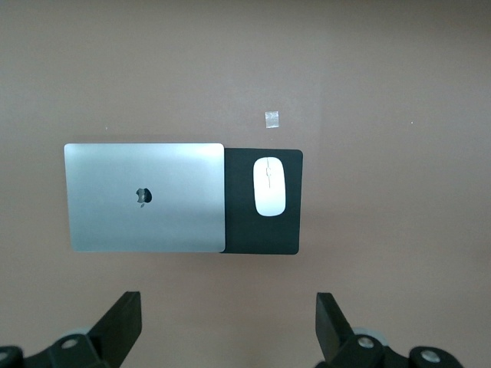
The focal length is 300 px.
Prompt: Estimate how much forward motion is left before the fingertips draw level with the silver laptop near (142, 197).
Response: 0.403 metres

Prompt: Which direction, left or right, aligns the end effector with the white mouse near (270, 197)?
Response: right

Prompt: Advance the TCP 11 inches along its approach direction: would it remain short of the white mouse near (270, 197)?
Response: yes

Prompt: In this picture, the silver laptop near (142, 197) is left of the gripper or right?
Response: left

